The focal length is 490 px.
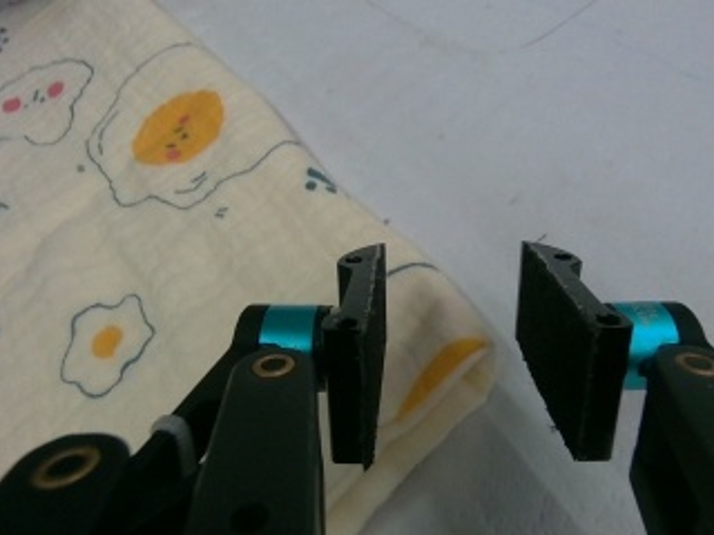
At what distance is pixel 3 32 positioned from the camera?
26.6cm

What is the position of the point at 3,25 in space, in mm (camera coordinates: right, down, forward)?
(-183, -126, 270)

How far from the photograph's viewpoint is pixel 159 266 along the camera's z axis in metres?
0.16

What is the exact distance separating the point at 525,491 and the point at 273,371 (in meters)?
0.07

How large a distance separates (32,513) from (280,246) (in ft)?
0.32

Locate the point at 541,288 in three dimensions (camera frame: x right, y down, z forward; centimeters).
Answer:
(3.3, 0.4, 8.4)

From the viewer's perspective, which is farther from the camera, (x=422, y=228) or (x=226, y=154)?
(x=226, y=154)

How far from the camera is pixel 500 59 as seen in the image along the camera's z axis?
0.541 feet

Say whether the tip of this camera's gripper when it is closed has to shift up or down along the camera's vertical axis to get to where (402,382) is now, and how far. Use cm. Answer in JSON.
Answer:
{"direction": "down", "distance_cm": 2.0}

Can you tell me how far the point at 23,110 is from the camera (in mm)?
225

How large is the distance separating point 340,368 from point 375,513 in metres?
0.06

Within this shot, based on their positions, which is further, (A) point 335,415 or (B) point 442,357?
(B) point 442,357

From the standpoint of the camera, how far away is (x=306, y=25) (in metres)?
0.20

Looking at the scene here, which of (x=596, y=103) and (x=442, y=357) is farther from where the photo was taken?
(x=596, y=103)

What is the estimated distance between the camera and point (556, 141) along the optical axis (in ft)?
0.47

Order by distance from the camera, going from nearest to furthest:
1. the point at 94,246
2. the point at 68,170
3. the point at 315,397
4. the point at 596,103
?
the point at 315,397 → the point at 596,103 → the point at 94,246 → the point at 68,170

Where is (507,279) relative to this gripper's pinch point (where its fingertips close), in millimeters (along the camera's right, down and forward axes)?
(20, -3, 14)

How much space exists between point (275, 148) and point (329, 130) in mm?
23

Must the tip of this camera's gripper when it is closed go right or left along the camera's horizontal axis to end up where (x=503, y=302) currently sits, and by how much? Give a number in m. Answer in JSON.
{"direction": "right", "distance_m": 0.018}

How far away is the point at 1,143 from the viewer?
0.22m

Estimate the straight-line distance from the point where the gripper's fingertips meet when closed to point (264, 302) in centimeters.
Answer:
5.0

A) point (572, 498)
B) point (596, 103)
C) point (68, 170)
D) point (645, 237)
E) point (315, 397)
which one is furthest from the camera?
point (68, 170)

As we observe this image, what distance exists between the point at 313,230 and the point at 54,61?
0.602ft

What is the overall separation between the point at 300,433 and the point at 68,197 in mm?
171

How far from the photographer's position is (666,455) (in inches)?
2.37

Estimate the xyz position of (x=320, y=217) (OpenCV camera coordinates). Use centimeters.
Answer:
(-1.0, -1.4, 14.0)

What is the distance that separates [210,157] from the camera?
16.6cm
